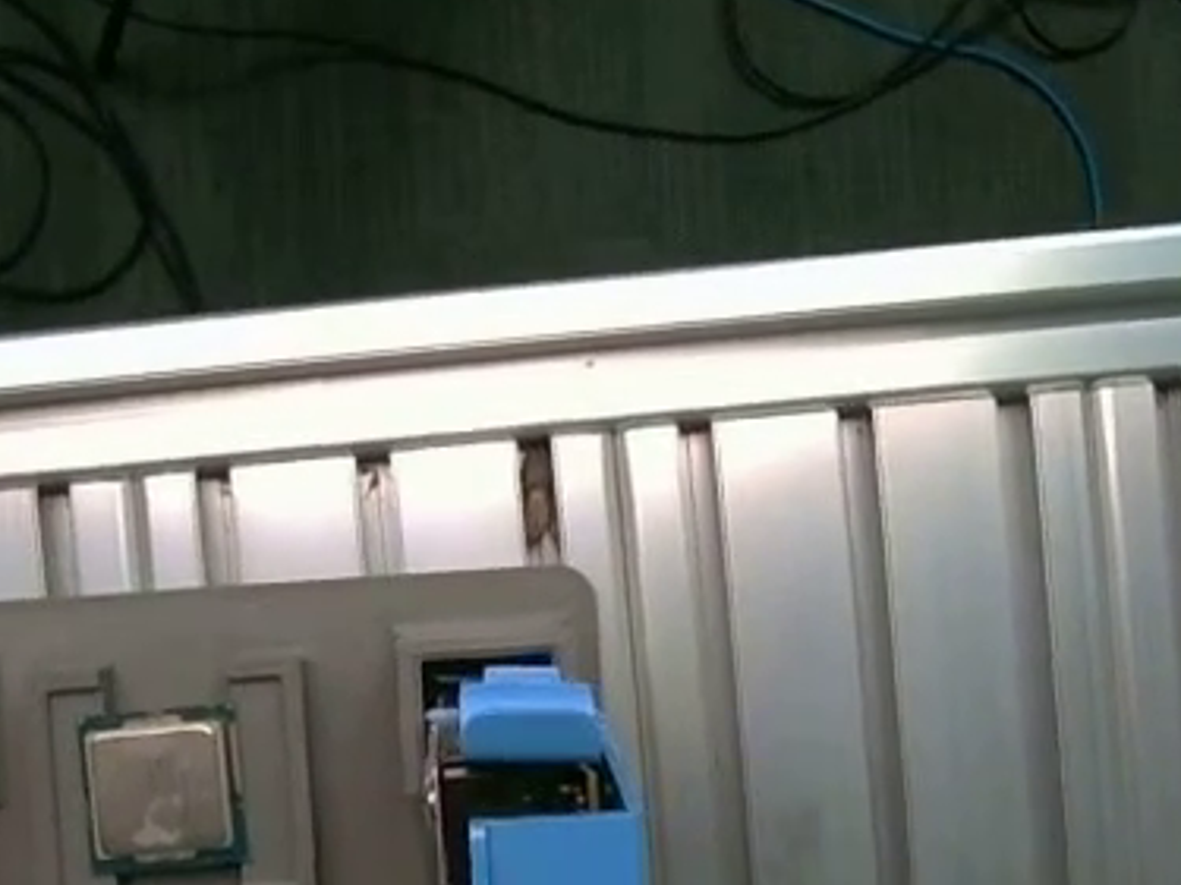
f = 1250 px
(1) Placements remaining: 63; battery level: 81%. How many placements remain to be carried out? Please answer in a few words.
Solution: 63 placements.
(2) width of the processor chip near (159,792) in cm? No need to be exact. Number only.
Solution: 4
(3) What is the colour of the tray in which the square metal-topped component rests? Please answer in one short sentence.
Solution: The tray is grey.
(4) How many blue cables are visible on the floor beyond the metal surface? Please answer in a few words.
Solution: One blue cable.
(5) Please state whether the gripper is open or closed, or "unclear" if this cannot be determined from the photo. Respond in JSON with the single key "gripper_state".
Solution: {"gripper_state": "unclear"}
